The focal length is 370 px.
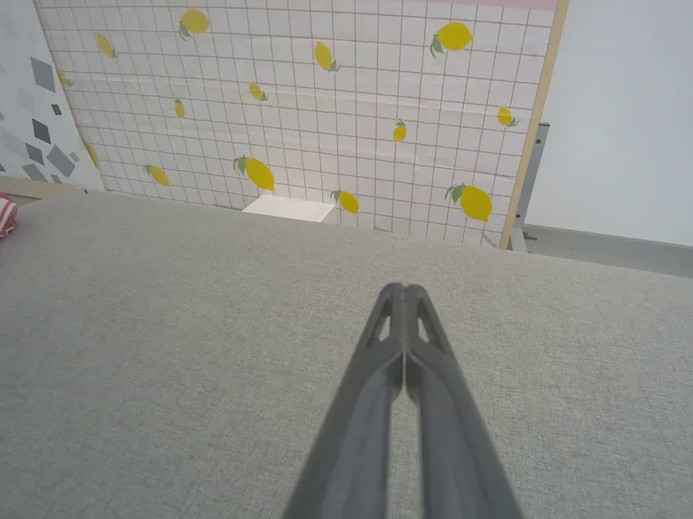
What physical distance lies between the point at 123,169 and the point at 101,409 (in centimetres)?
114.0

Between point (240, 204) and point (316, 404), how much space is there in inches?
37.52

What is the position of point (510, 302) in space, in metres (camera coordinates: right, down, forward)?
(0.155, 0.041, 0.333)

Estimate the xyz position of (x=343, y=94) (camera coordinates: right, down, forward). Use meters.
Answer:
(-0.006, -0.384, 0.854)

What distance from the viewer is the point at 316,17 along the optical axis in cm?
78.6

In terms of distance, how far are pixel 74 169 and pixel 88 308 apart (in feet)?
3.884

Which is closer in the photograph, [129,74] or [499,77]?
[499,77]

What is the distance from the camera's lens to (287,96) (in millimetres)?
902

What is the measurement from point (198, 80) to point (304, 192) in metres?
0.373

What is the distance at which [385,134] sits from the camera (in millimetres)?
874

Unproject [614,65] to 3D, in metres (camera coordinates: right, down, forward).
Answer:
(0.631, -0.463, 0.785)

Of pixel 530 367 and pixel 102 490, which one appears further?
pixel 530 367

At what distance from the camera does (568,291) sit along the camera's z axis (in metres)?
0.347

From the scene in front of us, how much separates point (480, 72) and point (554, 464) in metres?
0.757

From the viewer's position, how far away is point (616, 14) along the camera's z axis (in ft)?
2.413

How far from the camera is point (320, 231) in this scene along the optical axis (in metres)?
0.459

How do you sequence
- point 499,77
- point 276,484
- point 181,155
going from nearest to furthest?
point 276,484, point 499,77, point 181,155

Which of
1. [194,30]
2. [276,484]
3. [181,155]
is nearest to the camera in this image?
[276,484]

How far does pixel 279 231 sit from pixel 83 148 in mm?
1084

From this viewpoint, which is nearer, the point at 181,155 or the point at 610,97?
the point at 610,97

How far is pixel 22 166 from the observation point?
1348mm

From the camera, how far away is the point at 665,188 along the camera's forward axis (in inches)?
34.76

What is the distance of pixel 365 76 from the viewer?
81.8 cm
